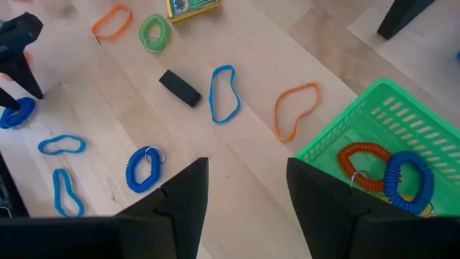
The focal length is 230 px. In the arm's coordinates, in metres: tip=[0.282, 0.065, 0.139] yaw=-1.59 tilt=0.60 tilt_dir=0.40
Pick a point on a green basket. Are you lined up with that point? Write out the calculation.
Green basket: pixel (387, 119)
Spot straight below the gripper: (277, 171)
Gap right in the image ≈ 0.106 m
Gap up in the image ≈ 0.048 m
Image right, in the arm's axes = (cos(yaw), sin(yaw)) = (cos(-1.59), sin(-1.59)) = (-0.019, -1.000)
Image up, in the arm's axes = (-sin(yaw), cos(yaw)) = (1.000, -0.019)
Move = gap right × image right + gap up × image up = 0.106 × (-0.019, -1.000) + 0.048 × (1.000, -0.019) = (0.046, -0.107) m
New position = tip + move = (0.282, 0.065) + (0.046, -0.107) = (0.328, -0.042) m
Length of the move = √(0.046² + (-0.107)²) = 0.116 m
Lined up (within 0.02 m)? 0.116 ≥ 0.02, so no
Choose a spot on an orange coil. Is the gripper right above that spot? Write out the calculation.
Orange coil: pixel (371, 184)
Spot straight below the gripper: (277, 171)
Gap right in the image ≈ 0.088 m
Gap up in the image ≈ -0.013 m
Image right, in the arm's axes = (cos(yaw), sin(yaw)) = (cos(-1.59), sin(-1.59)) = (-0.019, -1.000)
Image up, in the arm's axes = (-sin(yaw), cos(yaw)) = (1.000, -0.019)
Move = gap right × image right + gap up × image up = 0.088 × (-0.019, -1.000) + (-0.013) × (1.000, -0.019) = (-0.015, -0.088) m
New position = tip + move = (0.282, 0.065) + (-0.015, -0.088) = (0.267, -0.023) m
Length of the move = √((-0.015)² + (-0.088)²) = 0.089 m
Lined up (within 0.02 m)? 0.089 ≥ 0.02, so no
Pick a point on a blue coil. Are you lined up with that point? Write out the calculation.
Blue coil: pixel (406, 157)
Spot straight below the gripper: (277, 171)
Gap right in the image ≈ 0.119 m
Gap up in the image ≈ 0.012 m
Image right, in the arm's axes = (cos(yaw), sin(yaw)) = (cos(-1.59), sin(-1.59)) = (-0.019, -1.000)
Image up, in the arm's axes = (-sin(yaw), cos(yaw)) = (1.000, -0.019)
Move = gap right × image right + gap up × image up = 0.119 × (-0.019, -1.000) + 0.012 × (1.000, -0.019) = (0.010, -0.119) m
New position = tip + move = (0.282, 0.065) + (0.010, -0.119) = (0.292, -0.054) m
Length of the move = √(0.010² + (-0.119)²) = 0.119 m
Lined up (within 0.02 m)? 0.119 ≥ 0.02, so no
